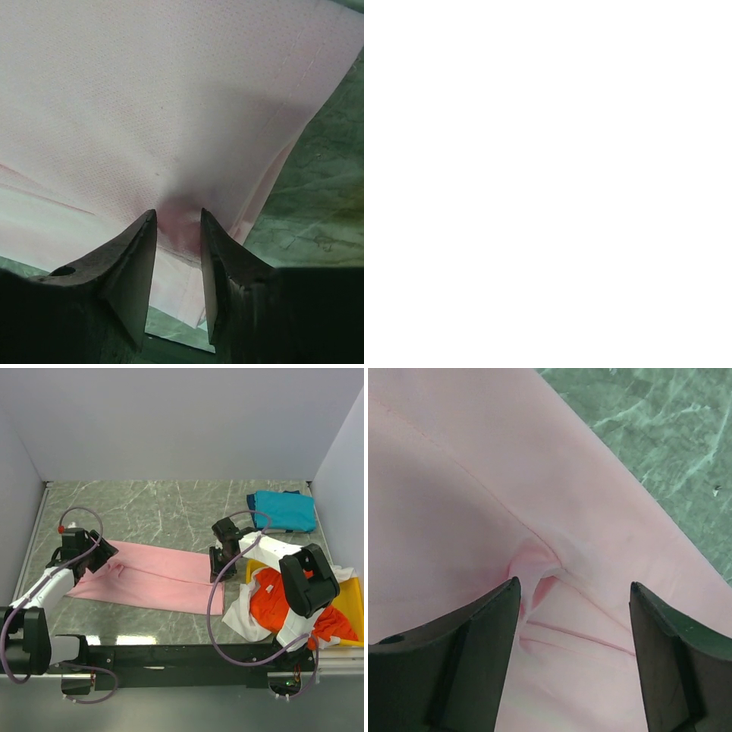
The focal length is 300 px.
Query: The pucker at (534, 569) sits on which side of the fingers, left or right?
Result: left
Query: Quick check: fingertips to the pucker at (534, 569), along the approach axis, how far?
Result: 3.9 centimetres
